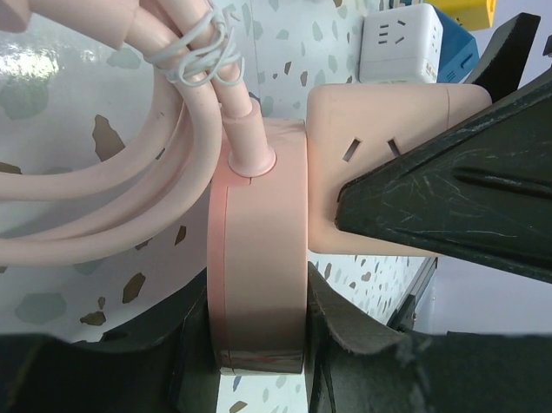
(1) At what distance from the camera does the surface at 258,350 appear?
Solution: 100 mm.
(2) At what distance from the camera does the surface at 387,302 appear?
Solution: 482 mm.
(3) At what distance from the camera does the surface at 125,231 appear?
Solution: 89 mm.
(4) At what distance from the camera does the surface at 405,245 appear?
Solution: 101 mm.
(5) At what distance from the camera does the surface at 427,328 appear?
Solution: 768 mm.
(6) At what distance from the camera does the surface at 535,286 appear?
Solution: 640 mm.
